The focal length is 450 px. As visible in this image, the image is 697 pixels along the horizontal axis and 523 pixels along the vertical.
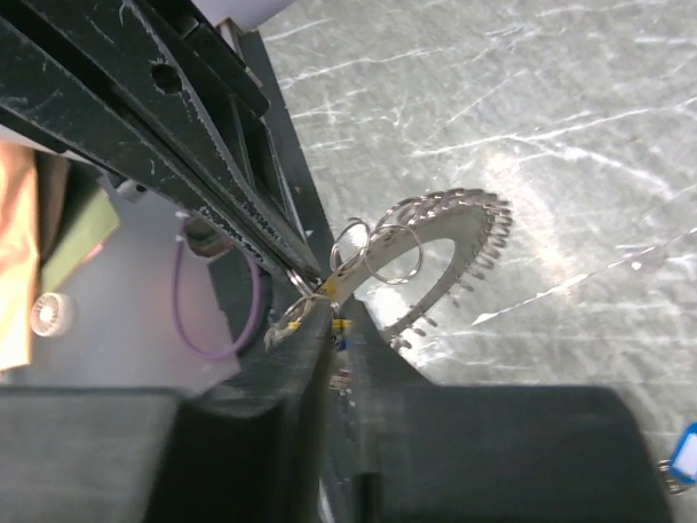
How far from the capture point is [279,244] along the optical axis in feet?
0.510

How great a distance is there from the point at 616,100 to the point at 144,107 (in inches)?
17.76

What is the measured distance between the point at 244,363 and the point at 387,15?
459mm

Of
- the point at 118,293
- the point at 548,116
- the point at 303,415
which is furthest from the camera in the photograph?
the point at 118,293

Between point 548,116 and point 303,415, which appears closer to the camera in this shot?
point 303,415

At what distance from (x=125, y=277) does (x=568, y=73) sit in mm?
598

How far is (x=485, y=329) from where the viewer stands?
42.8 centimetres

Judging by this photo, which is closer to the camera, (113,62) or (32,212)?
(113,62)

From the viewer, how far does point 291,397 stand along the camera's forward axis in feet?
0.235

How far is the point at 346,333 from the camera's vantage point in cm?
11.5

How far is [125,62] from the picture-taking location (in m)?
0.129

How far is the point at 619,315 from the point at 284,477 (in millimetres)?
411

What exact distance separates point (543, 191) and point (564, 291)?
0.100 m

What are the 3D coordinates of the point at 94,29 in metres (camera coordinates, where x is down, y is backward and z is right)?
(-0.064, -0.123, -0.070)

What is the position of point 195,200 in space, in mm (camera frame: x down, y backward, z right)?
(-20, -148, -50)

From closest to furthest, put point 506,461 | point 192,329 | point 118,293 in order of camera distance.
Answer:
1. point 506,461
2. point 192,329
3. point 118,293

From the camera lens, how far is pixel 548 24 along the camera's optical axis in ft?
1.552

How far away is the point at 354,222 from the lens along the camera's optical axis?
50.9 cm

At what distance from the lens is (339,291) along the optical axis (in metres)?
0.173

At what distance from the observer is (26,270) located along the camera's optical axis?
666 millimetres

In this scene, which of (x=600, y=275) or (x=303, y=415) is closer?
(x=303, y=415)

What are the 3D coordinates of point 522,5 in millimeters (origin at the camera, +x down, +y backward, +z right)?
(-287, -490, 194)

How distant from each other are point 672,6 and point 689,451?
16.19 inches
